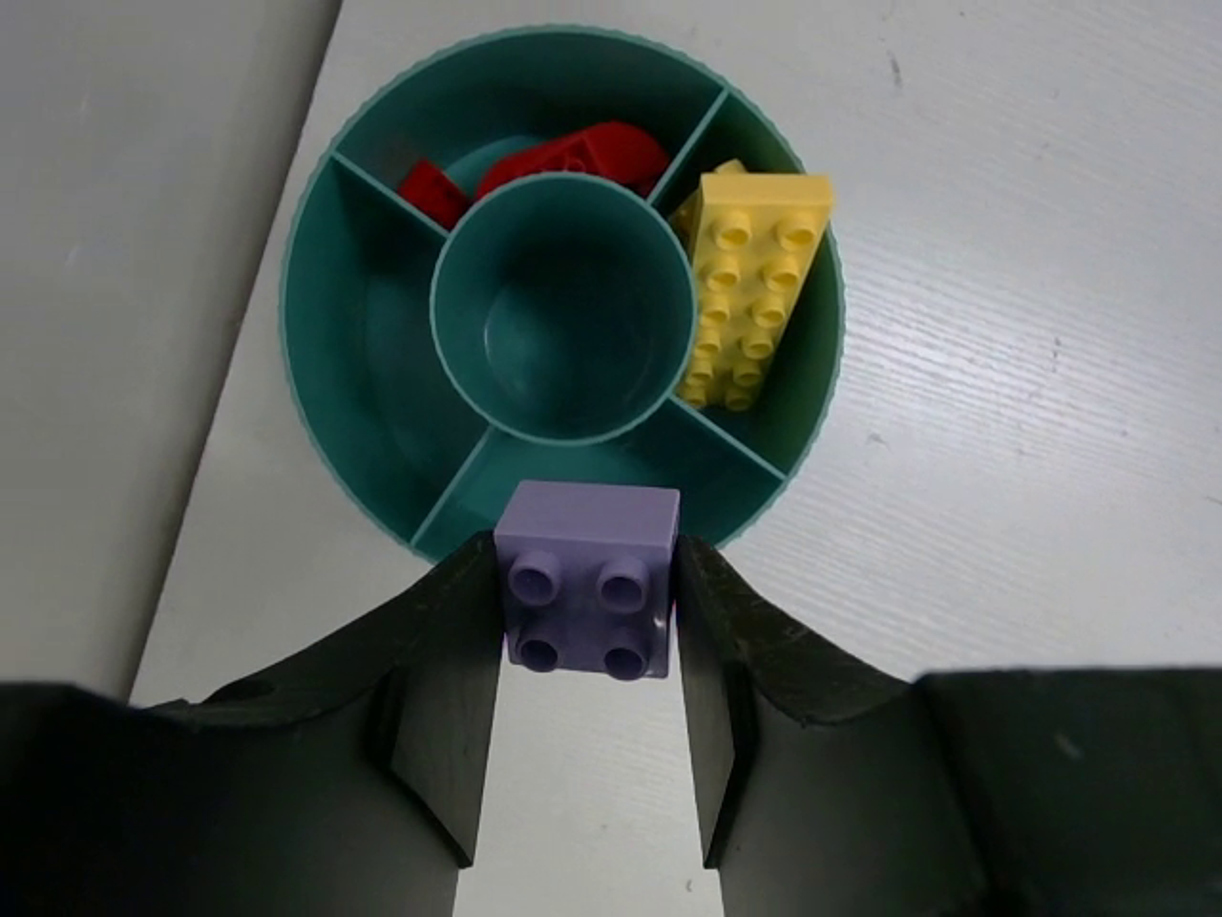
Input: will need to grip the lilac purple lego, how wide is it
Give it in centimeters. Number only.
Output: 3.0
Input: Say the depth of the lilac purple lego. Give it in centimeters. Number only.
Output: 13.0
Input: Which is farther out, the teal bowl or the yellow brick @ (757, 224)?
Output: teal bowl
